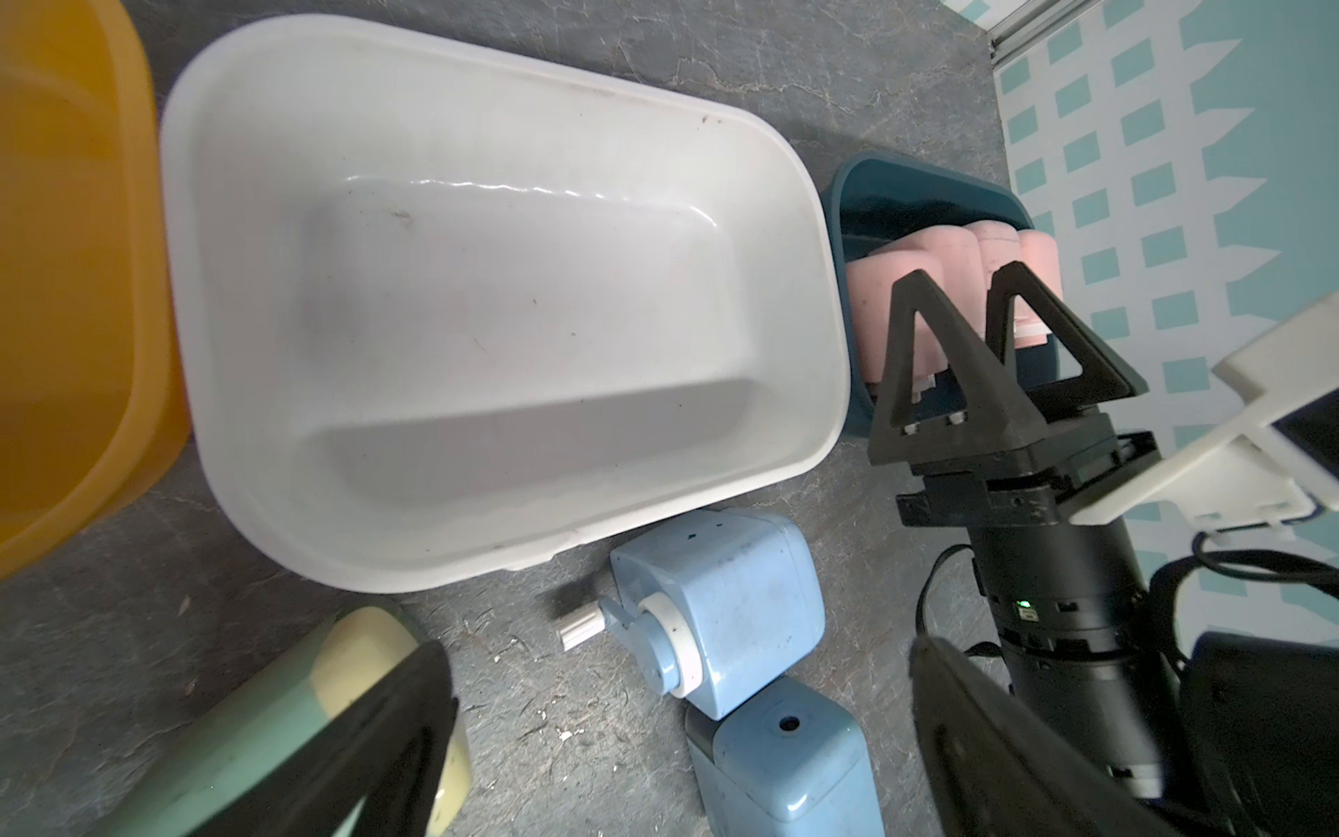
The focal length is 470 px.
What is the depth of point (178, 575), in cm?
15.6
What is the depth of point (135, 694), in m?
0.148
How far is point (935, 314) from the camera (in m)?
0.196
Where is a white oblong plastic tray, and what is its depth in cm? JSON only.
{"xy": [508, 290], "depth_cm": 21.9}
